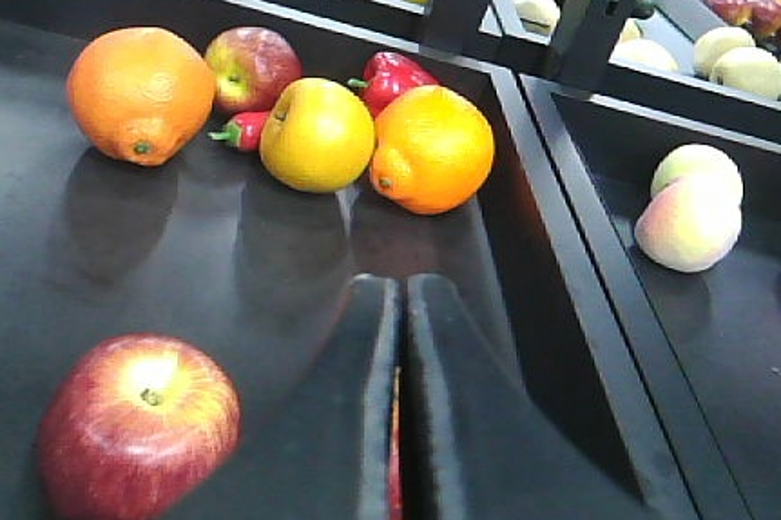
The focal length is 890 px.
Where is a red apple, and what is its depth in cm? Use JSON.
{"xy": [136, 433], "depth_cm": 33.9}
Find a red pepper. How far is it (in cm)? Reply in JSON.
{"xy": [390, 77], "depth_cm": 74.3}
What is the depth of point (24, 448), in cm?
39.9
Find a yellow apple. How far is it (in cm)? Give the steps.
Position in the image: (316, 131)
Opposite edges: (293, 189), (345, 86)
Size in the image = sqrt((345 - 293)^2 + (189 - 86)^2) = 115 px
Actual size: about 8.4 cm
Depth = focal length * actual size / size in the image = 890 * 8.4 / 115 = 65.0 cm
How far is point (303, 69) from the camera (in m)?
0.789
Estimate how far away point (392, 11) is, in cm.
88.3
